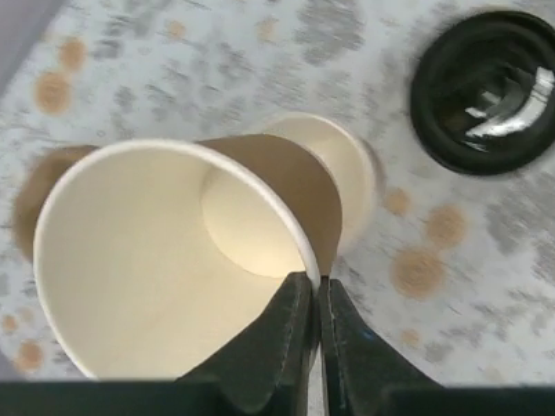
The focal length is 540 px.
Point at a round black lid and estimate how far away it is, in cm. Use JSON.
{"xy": [494, 82], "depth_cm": 27.4}
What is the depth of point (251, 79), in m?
0.423
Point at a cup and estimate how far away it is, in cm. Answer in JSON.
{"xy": [167, 241], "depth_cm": 21.9}
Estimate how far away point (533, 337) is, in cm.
38.8
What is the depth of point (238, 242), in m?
0.239
